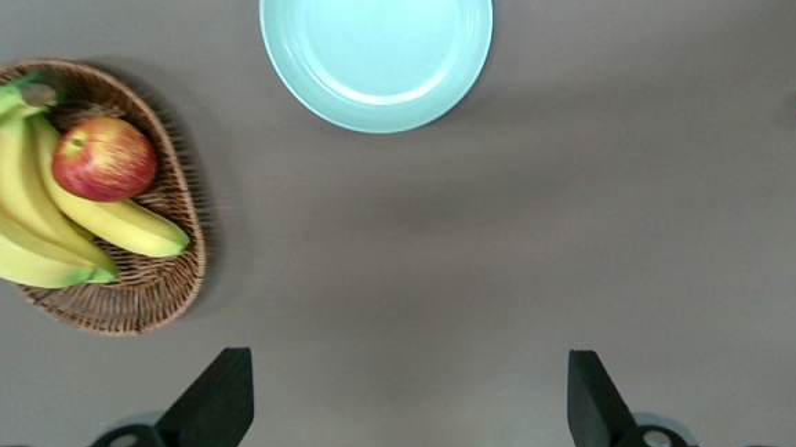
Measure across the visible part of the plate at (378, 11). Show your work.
True size ≈ 19.6 cm
Edges: (260, 13), (491, 13)
Apparent size = 491 - 260 = 231 px
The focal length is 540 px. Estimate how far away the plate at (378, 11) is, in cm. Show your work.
Distance from the camera = focal length × true size / apparent size = 540 × 19.6 / 231 = 45.8 cm
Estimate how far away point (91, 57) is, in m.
0.486
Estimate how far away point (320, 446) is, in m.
0.614
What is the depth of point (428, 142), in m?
0.507
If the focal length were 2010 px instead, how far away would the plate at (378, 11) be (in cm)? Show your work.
Distance from the camera = focal length × true size / apparent size = 2010 × 19.6 / 231 = 170.5 cm
